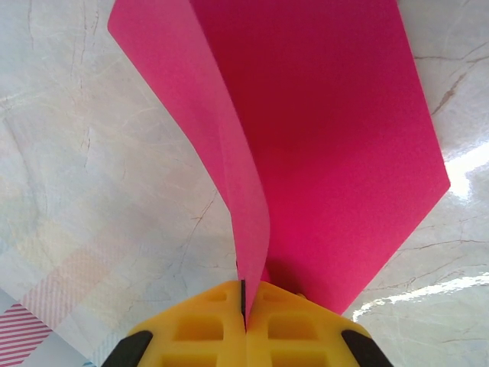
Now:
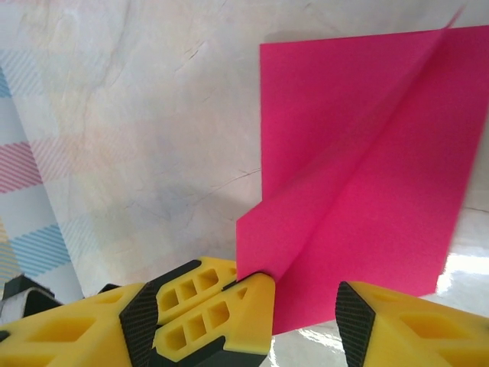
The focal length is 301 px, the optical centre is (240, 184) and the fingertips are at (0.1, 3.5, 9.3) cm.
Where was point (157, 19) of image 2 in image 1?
[42, 132]
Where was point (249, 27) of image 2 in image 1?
[113, 93]
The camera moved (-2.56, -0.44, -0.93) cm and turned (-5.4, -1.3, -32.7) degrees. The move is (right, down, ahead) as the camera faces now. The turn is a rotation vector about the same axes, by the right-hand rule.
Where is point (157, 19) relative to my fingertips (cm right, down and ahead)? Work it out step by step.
In image 1: (42, 132)
Lens distortion: small
With the camera's turn undone = (42, 132) rotated by (5.4, 1.3, 32.7) degrees = (113, 4)
Shift in x = 113 - 157 = -44 px
Pixels from centre = 113 - 240 = -127 px
Depth = (focal length * move right - pixels from centre * move ahead) / shift = (301 * (-2.56) - (-127) * (-0.93)) / (-44) = (-770.56 - 118.11) / (-44) = -888.67 / (-44) = 20.2 cm
Right of the camera = (x - centre x) * depth / focal length = (157 - 240) * 20.2 / 301 = -5.6 cm
Down from the camera = (y - centre y) * depth / focal length = (19 - 184) * 20.2 / 301 = -11.1 cm
Offset = (right, down, depth) - fingertips = (-5.6, -11.1, 20.2) - (0.1, 3.5, 9.3) = (-5.7, -14.6, 10.9) cm
Between the fingers? no
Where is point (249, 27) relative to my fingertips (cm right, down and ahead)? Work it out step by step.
In image 1: (113, 93)
Lens distortion: small
With the camera's turn undone = (113, 93) rotated by (5.4, 1.3, 32.7) degrees = (195, 8)
Shift in x = 195 - 249 = -54 px
Pixels from centre = 195 - 240 = -45 px
Depth = (focal length * move right - pixels from centre * move ahead) / shift = (301 * (-2.56) - (-45) * (-0.93)) / (-54) = (-770.56 - 41.85) / (-54) = -812.41 / (-54) = 15.0 cm
Right of the camera = (x - centre x) * depth / focal length = (249 - 240) * 15.0 / 301 = 0.4 cm
Down from the camera = (y - centre y) * depth / focal length = (27 - 184) * 15.0 / 301 = -7.8 cm
Offset = (right, down, depth) - fingertips = (0.4, -7.8, 15.0) - (0.1, 3.5, 9.3) = (0.3, -11.3, 5.7) cm
Between the fingers? no
